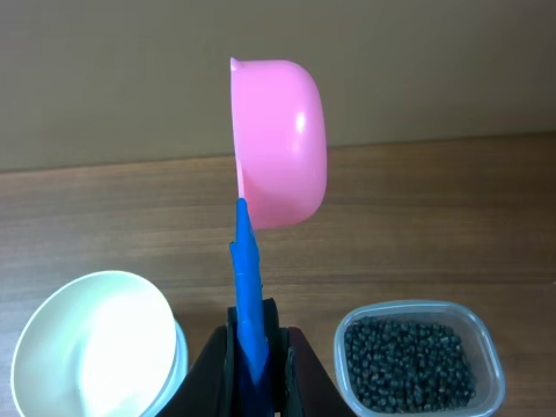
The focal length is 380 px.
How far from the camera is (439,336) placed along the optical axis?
433 millimetres

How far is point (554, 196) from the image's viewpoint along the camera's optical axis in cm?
57.6

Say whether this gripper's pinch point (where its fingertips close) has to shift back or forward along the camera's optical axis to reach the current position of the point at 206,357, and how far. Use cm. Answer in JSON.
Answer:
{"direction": "back", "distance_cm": 2.1}

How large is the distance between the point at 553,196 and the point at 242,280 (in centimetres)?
64.5

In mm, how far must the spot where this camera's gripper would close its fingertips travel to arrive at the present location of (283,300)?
413

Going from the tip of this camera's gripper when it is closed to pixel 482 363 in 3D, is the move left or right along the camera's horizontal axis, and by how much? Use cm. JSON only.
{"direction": "right", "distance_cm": 21.7}

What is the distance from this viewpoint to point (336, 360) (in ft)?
1.283

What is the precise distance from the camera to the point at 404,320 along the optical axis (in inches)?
17.01

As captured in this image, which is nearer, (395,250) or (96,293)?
(96,293)

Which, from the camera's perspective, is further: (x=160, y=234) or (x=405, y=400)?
(x=160, y=234)

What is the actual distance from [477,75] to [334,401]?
0.585 meters

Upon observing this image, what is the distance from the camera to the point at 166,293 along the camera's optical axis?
507mm

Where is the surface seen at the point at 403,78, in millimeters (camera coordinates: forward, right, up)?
(529, 174, 181)

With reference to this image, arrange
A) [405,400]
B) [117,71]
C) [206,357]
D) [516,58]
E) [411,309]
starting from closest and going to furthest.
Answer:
[206,357] → [405,400] → [411,309] → [117,71] → [516,58]

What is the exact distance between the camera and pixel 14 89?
0.492m

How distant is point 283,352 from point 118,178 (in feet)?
1.971

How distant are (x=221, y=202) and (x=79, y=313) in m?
0.252

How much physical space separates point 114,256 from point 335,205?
33.8cm

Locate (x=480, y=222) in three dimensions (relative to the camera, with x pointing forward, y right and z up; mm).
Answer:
(555, 292, -21)

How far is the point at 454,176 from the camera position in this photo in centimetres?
60.0

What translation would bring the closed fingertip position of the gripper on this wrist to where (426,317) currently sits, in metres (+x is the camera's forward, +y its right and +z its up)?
(0.337, 0.173, -0.089)

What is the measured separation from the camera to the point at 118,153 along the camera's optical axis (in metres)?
0.616

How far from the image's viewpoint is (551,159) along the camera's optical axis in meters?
0.613

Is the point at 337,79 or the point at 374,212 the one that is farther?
the point at 374,212

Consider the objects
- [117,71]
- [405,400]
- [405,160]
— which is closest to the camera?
[405,400]

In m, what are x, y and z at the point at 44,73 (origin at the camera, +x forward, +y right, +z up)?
(0.475, -0.307, 0.177)
